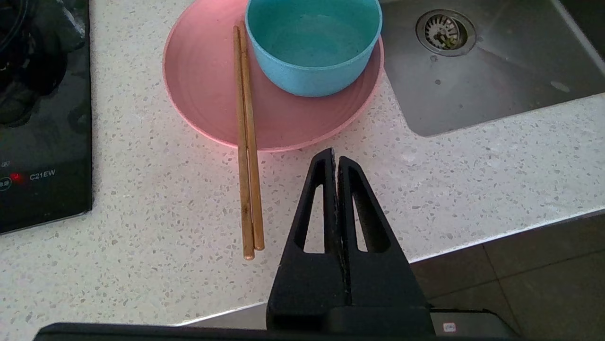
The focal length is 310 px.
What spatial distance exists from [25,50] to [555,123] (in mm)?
528

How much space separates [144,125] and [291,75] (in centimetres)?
15.3

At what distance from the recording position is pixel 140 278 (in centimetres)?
24.7

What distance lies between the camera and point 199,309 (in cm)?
23.8

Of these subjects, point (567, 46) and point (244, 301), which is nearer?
point (244, 301)

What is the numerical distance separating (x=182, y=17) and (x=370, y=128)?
8.29 inches

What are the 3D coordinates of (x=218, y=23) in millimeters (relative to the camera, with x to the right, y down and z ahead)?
(-88, -153, 313)

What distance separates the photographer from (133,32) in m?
0.330

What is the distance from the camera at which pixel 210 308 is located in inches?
9.39

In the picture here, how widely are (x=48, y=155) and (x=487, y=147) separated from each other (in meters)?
0.400

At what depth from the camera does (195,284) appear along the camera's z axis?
0.245m

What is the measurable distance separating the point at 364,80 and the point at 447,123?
3.50 inches

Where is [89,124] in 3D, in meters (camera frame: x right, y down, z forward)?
(-0.207, -0.047, 0.293)

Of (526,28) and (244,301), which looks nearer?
(244,301)

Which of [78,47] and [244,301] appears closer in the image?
[244,301]

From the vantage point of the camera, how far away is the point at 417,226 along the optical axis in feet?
0.831

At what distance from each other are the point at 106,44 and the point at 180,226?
0.722 feet

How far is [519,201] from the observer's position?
0.259 m

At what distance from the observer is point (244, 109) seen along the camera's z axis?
0.256m

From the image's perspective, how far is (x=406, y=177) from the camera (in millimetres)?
268

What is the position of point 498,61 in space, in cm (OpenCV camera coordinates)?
(19.7, -11.4, 31.1)
